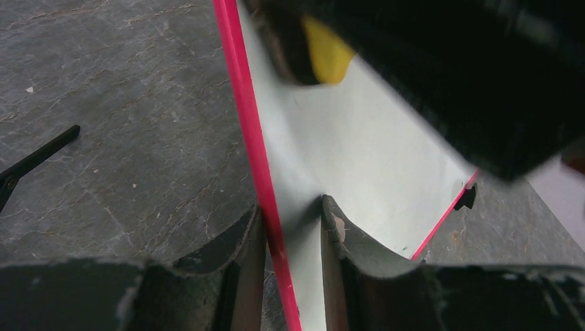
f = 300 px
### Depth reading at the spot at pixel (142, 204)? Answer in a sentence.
The estimated depth of the spot at pixel (142, 204) from the camera is 20.8 cm.

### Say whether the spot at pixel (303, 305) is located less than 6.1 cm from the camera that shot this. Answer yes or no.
No

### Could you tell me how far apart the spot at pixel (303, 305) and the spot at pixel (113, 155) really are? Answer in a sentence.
The 3D distance between the spot at pixel (303, 305) and the spot at pixel (113, 155) comes to 16.9 cm.

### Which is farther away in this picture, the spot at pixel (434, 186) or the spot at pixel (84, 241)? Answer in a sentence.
Of the spot at pixel (434, 186) and the spot at pixel (84, 241), the more distant from the viewpoint is the spot at pixel (434, 186).

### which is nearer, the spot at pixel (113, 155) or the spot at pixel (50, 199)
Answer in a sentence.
When the spot at pixel (113, 155) and the spot at pixel (50, 199) are compared by distance to the camera, the closer is the spot at pixel (50, 199).

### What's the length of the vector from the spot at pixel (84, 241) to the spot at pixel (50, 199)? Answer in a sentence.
Measured in 3D, the distance from the spot at pixel (84, 241) to the spot at pixel (50, 199) is 3.4 cm.

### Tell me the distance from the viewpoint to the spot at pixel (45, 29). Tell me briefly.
The spot at pixel (45, 29) sits 22.8 cm from the camera.

